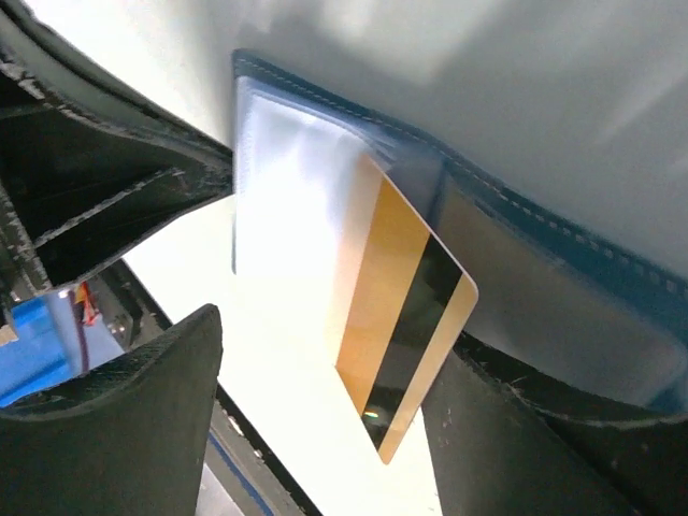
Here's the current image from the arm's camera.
the depth at the point at (426, 232), in cm? Roughly is fine. Number only.
Answer:
11
distance from camera to the point at (613, 352), in cm? Roughly is fine. Number only.
Answer:
12
depth from camera for the point at (324, 215)
In cm, please. Roughly is fine. Number only.
Answer:
14
